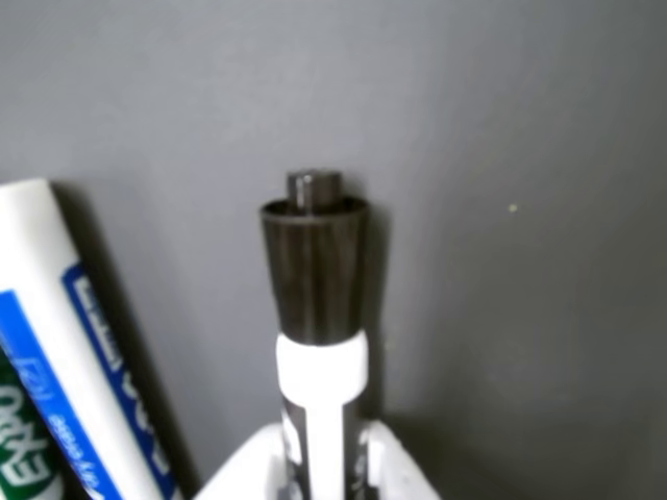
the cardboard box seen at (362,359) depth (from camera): Not in the image
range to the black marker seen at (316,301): 0.060m
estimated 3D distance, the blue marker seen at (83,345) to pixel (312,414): 0.051m
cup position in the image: No cup in view
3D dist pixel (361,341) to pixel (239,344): 0.034m
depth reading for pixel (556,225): 0.065m
